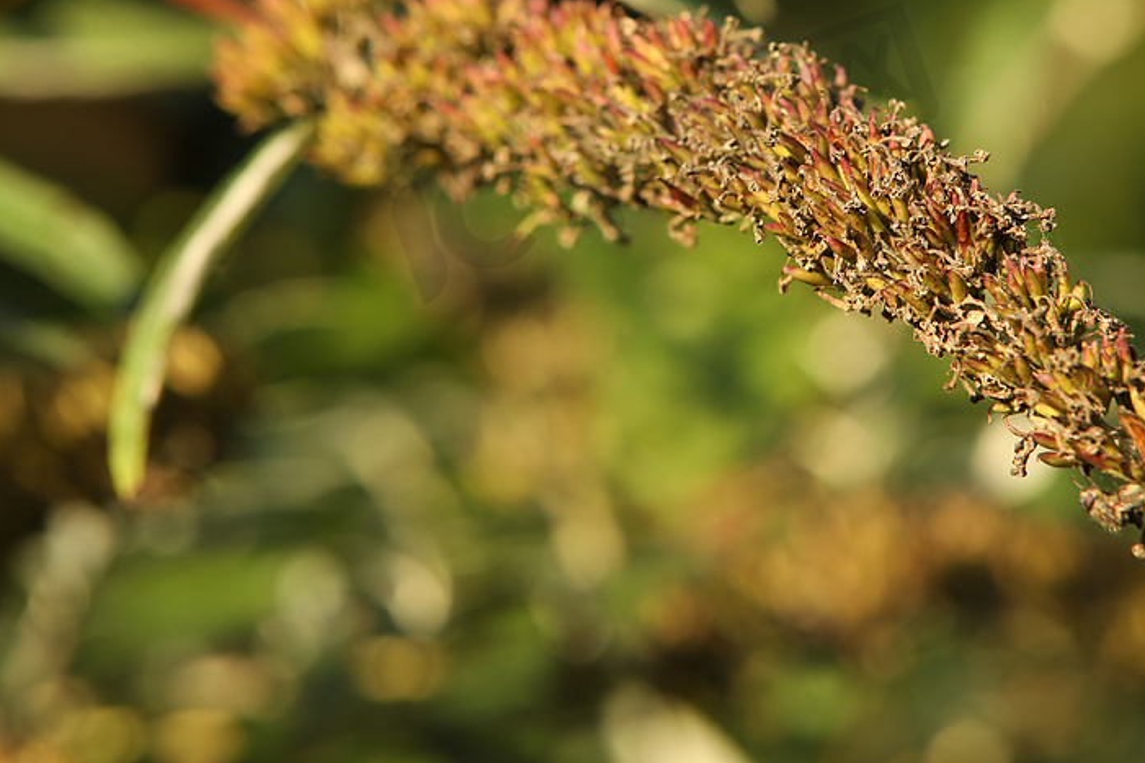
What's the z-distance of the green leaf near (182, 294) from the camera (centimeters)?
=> approx. 26.6 centimeters
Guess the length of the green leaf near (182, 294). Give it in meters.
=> approx. 0.047 meters
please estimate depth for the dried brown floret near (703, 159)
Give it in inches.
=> approx. 8.7 inches
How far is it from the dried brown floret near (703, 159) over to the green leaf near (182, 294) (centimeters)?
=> approx. 7.8 centimeters
